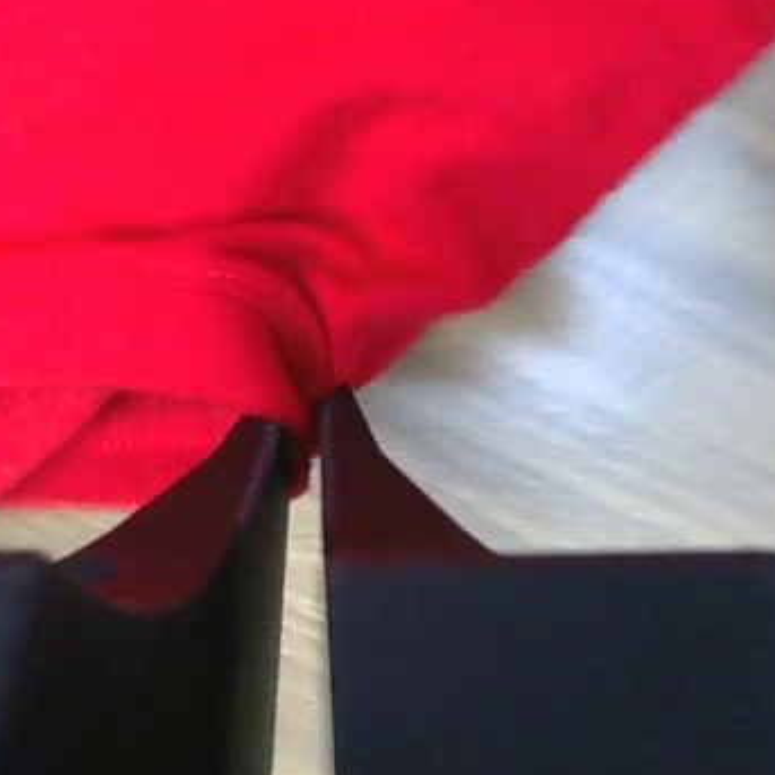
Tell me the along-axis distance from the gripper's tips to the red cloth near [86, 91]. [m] 0.029 m
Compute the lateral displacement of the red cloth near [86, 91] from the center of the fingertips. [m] left by 0.033 m
